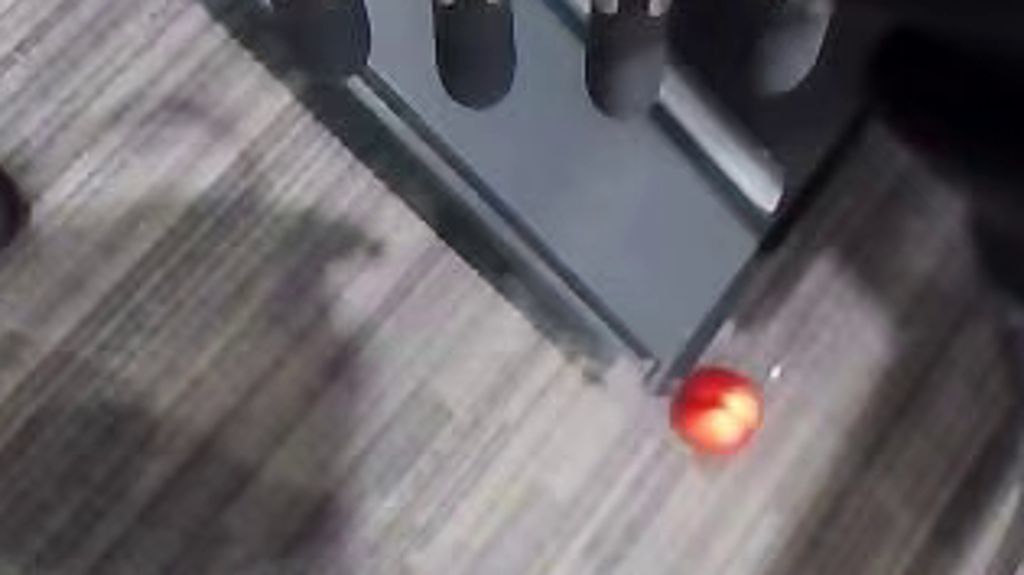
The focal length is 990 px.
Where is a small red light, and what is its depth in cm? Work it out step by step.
Pixel: (720, 410)
Edges: (696, 449), (734, 374)
Size in the image = sqrt((734 - 696)^2 + (449 - 374)^2) = 84 px
Physical size: about 6.2 cm
Distance from the camera = focal length * physical size / size in the image = 990 * 6.2 / 84 = 73.1 cm
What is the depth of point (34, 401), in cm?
55.4
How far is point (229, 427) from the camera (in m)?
0.60
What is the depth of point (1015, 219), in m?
0.07
